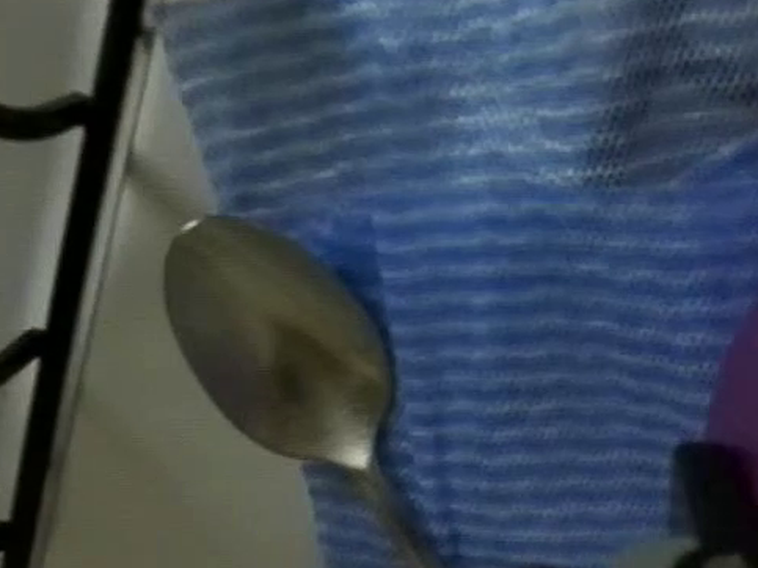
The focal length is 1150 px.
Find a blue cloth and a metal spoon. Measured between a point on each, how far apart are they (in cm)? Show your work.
Blue cloth: pixel (553, 120), depth ≈ 23.8 cm
Metal spoon: pixel (275, 331), depth ≈ 25.6 cm
Gap across the image ≈ 7.5 cm
Depth gap = 25.6 − 23.8 = 1.8 cm
Distance = √(gap across the image² + depth gap²) = √(7.5² + 1.8²) = 7.7 cm
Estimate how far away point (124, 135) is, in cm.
25.4
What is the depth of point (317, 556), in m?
0.296
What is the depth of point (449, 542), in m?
0.272
